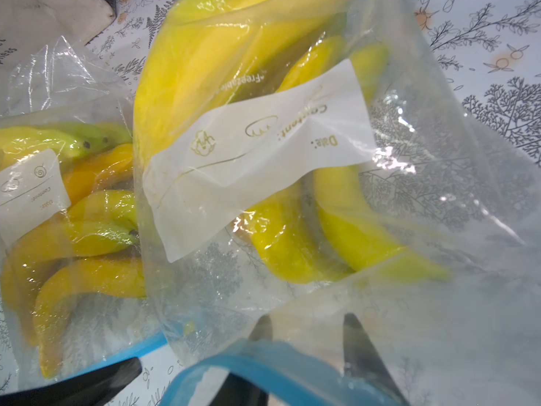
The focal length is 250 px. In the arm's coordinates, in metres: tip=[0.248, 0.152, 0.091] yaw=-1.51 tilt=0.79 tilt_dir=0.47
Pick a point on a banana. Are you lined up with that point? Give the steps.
Banana: at (108, 276)
Spot straight below the gripper: (349, 296)
Offset right in the picture ~ -0.203 m
Offset up in the picture ~ 0.007 m
Picture right, in the arm's axes = (cos(yaw), sin(yaw)) = (cos(-1.51), sin(-1.51)) = (0.061, -0.998)
Picture up, in the arm's axes = (-sin(yaw), cos(yaw)) = (0.998, 0.061)
Move = offset right * picture right + offset up * picture up = -0.203 * (0.061, -0.998) + 0.007 * (0.998, 0.061) = (-0.005, 0.203) m
New position = tip + move = (0.248, 0.152) + (-0.005, 0.203) = (0.243, 0.355) m
Length of the move = sqrt((-0.005)**2 + 0.203**2) = 0.203 m
Lined up (within 0.02 m)? 0.203 >= 0.02, so no
